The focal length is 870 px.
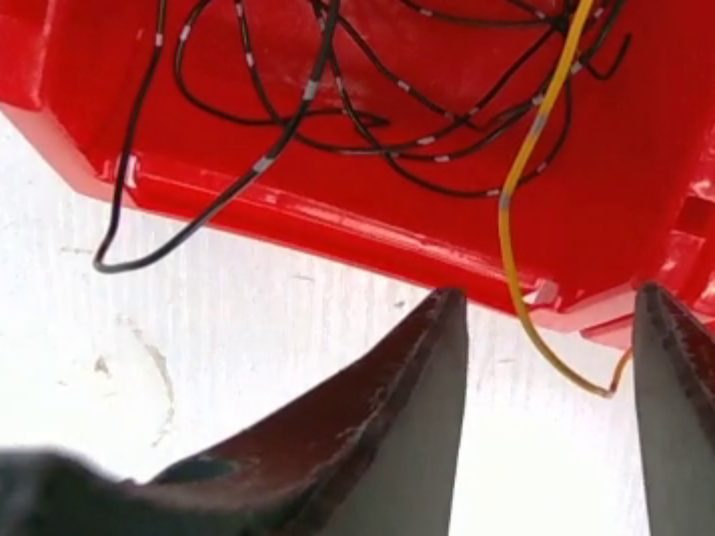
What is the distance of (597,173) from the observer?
186 millimetres

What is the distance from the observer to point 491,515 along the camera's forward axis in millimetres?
283

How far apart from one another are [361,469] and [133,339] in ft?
0.65

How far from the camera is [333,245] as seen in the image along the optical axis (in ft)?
0.65

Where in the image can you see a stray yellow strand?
[503,237]

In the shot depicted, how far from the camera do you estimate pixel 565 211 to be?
194mm

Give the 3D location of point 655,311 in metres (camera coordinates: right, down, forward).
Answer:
(0.044, 0.007, 0.123)

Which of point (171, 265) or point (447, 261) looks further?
point (171, 265)

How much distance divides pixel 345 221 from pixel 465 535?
0.14m

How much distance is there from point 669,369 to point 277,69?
127mm

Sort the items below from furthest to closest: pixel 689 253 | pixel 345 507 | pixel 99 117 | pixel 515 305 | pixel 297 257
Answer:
1. pixel 297 257
2. pixel 515 305
3. pixel 99 117
4. pixel 689 253
5. pixel 345 507

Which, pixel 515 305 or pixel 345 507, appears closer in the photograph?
pixel 345 507

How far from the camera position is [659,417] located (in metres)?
0.11

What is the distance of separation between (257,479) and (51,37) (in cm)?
9.4

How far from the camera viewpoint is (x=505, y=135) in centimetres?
20.8

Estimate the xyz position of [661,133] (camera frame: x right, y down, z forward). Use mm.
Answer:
(57, -25, 155)

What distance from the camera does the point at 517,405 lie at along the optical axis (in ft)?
0.86

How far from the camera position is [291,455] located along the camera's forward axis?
83 millimetres
